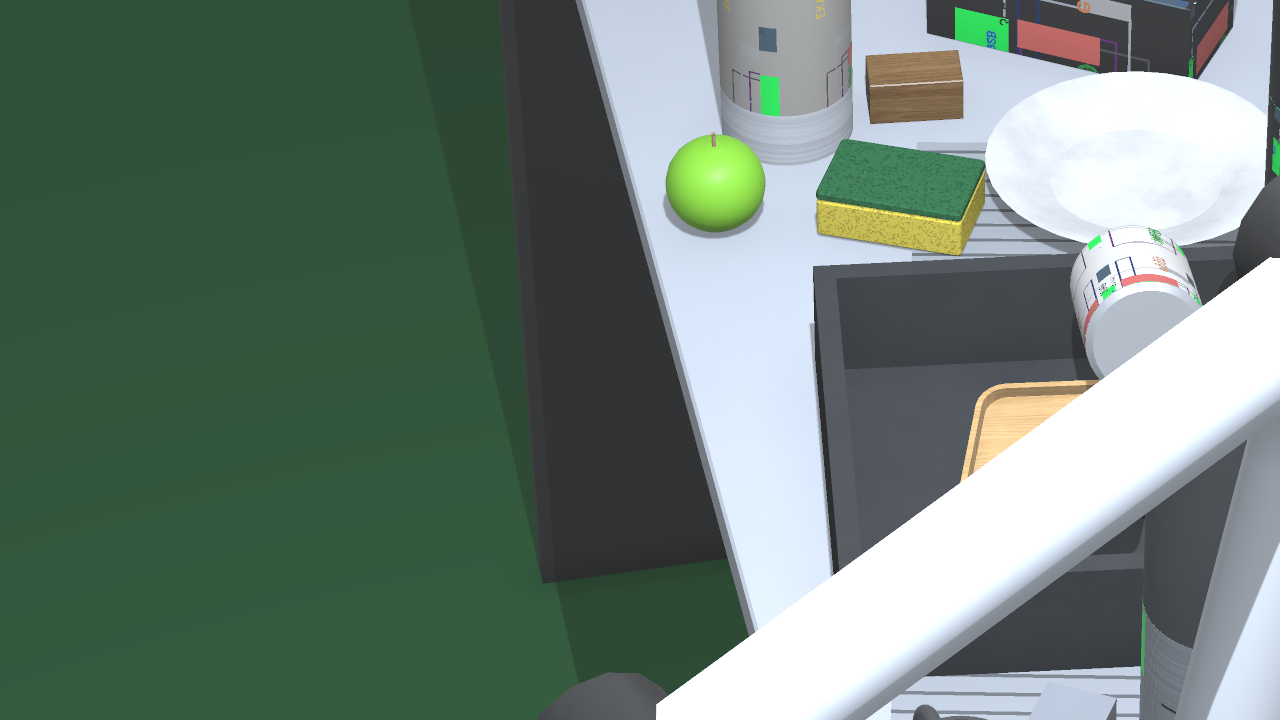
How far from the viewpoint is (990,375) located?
9.998ft

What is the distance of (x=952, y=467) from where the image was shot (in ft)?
9.77

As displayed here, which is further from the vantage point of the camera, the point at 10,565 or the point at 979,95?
the point at 10,565

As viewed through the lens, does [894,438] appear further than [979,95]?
No

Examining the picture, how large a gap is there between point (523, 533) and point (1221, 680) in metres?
2.02

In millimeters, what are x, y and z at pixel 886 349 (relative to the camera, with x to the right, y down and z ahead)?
(154, -7, 3049)

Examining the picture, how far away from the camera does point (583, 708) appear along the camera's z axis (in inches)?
89.44

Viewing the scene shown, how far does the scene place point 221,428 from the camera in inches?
179.06

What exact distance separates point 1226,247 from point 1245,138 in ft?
0.69

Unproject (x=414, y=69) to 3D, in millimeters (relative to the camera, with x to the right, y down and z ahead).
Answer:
(-230, -297, 4995)

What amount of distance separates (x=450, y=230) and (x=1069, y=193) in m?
1.65

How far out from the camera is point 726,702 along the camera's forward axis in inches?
88.92

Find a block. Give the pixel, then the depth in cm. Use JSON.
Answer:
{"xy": [914, 86], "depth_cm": 325.4}

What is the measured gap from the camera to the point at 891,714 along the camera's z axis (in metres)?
2.81

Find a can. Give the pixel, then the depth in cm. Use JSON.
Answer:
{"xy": [1129, 293], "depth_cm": 287.0}

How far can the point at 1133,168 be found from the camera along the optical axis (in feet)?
10.53

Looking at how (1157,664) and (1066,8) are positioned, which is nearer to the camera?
(1157,664)

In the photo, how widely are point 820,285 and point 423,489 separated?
58.99 inches

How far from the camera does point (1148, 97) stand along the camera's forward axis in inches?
128.18
